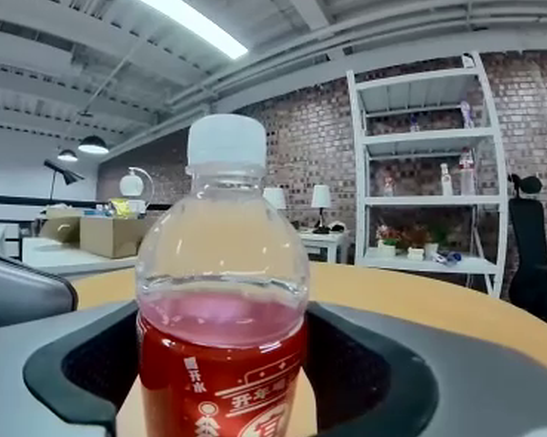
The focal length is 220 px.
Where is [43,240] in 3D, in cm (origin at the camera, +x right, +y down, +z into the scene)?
(-106.0, 13.9, 70.7)

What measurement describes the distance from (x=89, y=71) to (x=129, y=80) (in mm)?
711

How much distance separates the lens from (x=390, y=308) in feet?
1.55

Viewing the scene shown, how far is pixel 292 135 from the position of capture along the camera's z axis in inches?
100.28

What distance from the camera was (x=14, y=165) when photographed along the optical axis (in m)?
2.85

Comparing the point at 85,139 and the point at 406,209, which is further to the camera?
the point at 85,139

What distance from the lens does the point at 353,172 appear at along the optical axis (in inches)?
87.84

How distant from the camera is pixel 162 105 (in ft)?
12.69

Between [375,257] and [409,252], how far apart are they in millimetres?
237

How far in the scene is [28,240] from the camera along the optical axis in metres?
0.65

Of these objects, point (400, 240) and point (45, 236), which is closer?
point (45, 236)

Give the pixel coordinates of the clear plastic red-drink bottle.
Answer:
(223, 399)

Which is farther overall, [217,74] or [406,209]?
[217,74]

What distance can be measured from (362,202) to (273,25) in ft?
7.19

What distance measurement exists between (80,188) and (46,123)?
1935 millimetres

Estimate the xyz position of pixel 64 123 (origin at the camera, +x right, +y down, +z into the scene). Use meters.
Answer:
(-5.003, -2.285, 3.613)

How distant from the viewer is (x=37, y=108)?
9.007 feet

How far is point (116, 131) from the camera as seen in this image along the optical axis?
4525 mm
